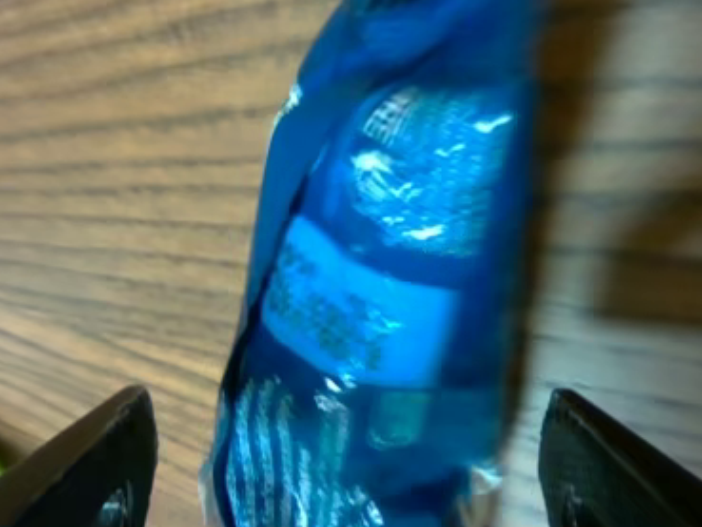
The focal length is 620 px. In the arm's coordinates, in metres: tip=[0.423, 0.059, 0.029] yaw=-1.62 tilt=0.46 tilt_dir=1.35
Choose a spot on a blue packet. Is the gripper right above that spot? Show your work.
Blue packet: at (389, 274)
Going straight down, the gripper lands at: (349, 412)
Offset right in the image ~ 0.005 m
Offset up in the image ~ 0.023 m
Image right, in the arm's axes = (cos(yaw), sin(yaw)) = (cos(-1.62), sin(-1.62)) = (-0.049, -0.999)
Image up, in the arm's axes = (-sin(yaw), cos(yaw)) = (0.999, -0.049)
Move = offset right * image right + offset up * image up = 0.005 * (-0.049, -0.999) + 0.023 * (0.999, -0.049) = (0.023, -0.006) m
Goal = tip + move = (0.423, 0.059) + (0.023, -0.006) = (0.446, 0.053) m
Length of the move = sqrt(0.023**2 + (-0.006)**2) = 0.024 m
Lined up (within 0.02 m)? 0.024 >= 0.02, so no
